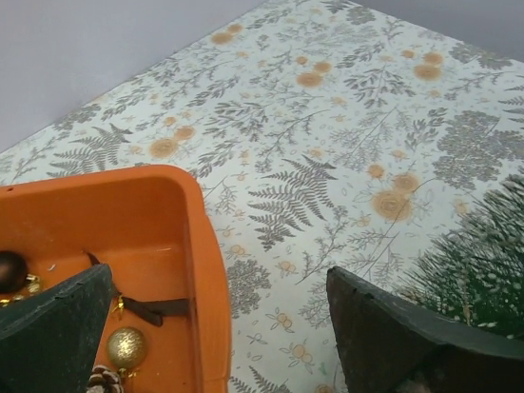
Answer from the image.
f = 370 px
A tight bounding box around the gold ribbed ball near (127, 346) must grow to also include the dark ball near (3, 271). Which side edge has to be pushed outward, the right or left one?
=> left
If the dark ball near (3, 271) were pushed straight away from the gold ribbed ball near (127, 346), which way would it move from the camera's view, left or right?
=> left
